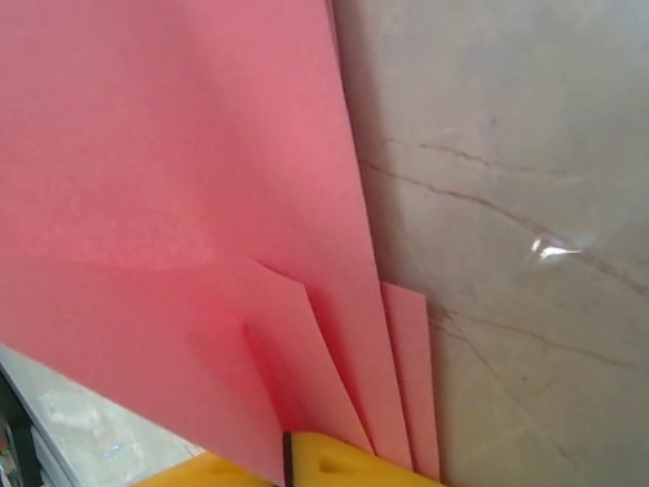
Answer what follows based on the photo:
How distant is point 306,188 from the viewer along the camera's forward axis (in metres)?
0.076

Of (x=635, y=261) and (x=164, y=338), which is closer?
(x=635, y=261)

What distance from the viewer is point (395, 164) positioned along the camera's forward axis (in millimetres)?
70

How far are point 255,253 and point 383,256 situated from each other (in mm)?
18

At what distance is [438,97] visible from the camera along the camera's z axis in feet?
0.208

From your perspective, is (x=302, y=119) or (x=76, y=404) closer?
(x=302, y=119)

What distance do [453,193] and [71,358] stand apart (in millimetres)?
49

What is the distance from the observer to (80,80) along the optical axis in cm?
7.8

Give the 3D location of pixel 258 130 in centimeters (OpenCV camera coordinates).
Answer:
(-0.9, -1.4, 7.7)

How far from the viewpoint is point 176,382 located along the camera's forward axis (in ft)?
0.247

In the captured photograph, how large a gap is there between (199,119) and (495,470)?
57mm

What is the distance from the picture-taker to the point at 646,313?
0.179 feet

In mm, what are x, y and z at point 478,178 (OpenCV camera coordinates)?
(15, -7, 63)

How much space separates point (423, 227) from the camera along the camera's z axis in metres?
0.070

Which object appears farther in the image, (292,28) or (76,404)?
(76,404)

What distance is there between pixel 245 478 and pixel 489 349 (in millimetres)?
33

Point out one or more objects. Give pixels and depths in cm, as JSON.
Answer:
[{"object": "bench", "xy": [591, 142], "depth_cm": 5.3}, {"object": "folded paper", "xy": [67, 96], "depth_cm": 7.7}]

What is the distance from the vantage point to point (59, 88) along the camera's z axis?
77mm
